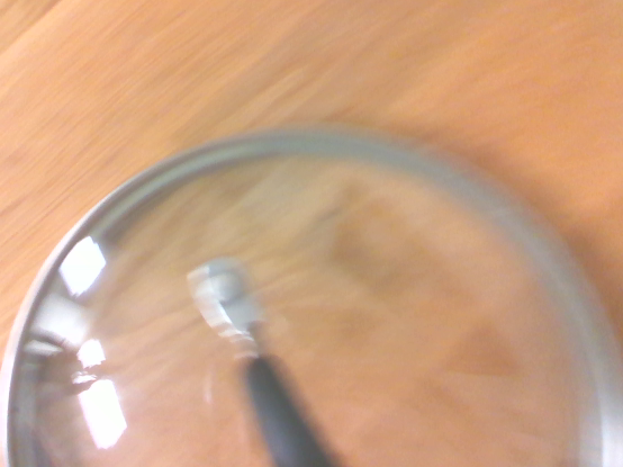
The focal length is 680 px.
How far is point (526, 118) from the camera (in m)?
0.18
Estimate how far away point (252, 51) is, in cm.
18.2
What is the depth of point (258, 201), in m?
0.18
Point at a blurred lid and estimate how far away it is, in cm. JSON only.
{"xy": [384, 313], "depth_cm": 18.1}
